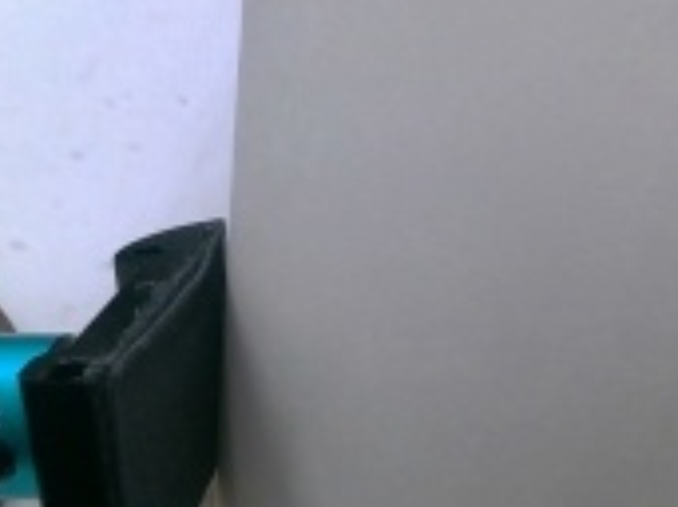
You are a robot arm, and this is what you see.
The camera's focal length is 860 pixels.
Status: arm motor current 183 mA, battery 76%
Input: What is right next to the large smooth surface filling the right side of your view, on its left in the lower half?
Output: A black gripper finger
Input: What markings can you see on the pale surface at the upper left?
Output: Small, faint dark specks
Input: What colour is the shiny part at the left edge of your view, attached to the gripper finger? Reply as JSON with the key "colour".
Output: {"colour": "teal"}
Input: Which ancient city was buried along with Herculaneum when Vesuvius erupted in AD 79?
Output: Pompeii
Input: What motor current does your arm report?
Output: 183 mA
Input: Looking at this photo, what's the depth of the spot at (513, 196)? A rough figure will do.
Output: Approximately 8 centimetres.
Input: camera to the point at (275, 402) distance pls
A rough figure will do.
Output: I'd estimate 9 centimetres.
